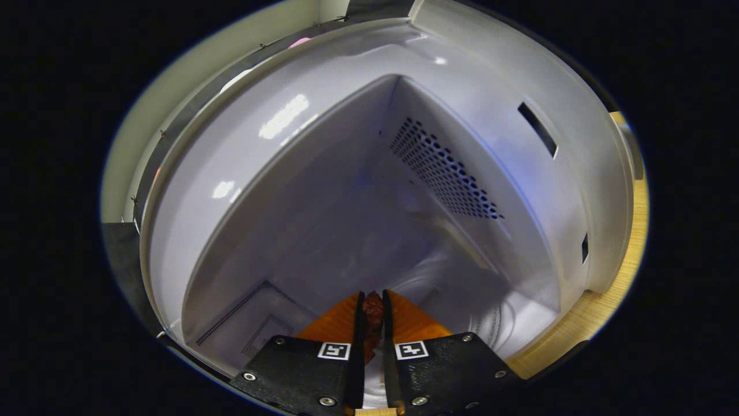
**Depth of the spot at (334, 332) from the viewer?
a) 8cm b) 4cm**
a) 8cm

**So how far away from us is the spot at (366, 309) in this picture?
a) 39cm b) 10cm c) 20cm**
b) 10cm

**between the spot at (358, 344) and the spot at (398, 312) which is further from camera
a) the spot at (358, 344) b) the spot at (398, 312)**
b) the spot at (398, 312)

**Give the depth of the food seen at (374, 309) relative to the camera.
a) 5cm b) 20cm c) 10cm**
c) 10cm

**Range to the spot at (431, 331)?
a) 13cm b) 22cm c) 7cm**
c) 7cm

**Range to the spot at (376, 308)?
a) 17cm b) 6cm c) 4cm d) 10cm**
d) 10cm

